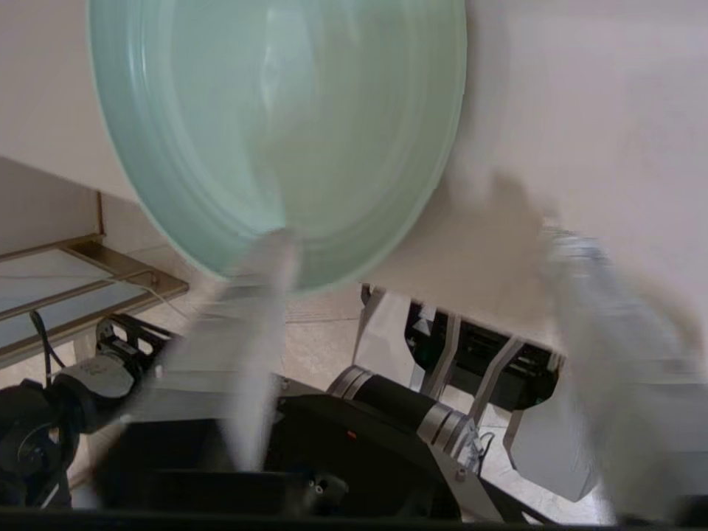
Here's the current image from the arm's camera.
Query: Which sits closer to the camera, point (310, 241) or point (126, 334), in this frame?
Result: Point (310, 241).
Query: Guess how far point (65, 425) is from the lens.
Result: 56.2 centimetres.
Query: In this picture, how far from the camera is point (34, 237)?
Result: 193.3 centimetres.
